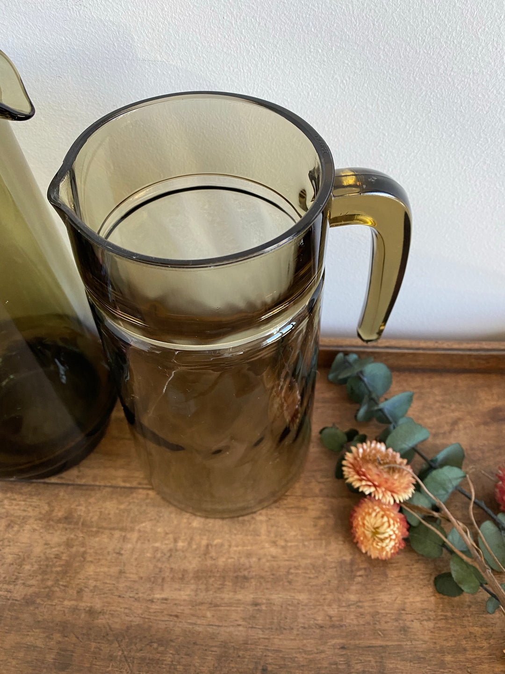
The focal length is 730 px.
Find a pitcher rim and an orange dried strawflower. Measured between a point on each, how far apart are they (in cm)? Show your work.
Pitcher rim: pixel (206, 261), depth ≈ 26.8 cm
Orange dried strawflower: pixel (378, 472), depth ≈ 38.1 cm
Offset across the image ≈ 12.8 cm
Depth offset = 38.1 − 26.8 = 11.3 cm
Distance = √(offset across the image² + depth offset²) = √(12.8² + 11.3²) = 17.1 cm
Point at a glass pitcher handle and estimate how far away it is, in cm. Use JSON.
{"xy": [385, 237], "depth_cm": 32.9}
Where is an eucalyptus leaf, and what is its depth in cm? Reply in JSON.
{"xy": [444, 459], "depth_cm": 40.7}
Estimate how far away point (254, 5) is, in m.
0.323
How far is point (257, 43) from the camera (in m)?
0.336
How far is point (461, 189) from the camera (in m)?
0.400
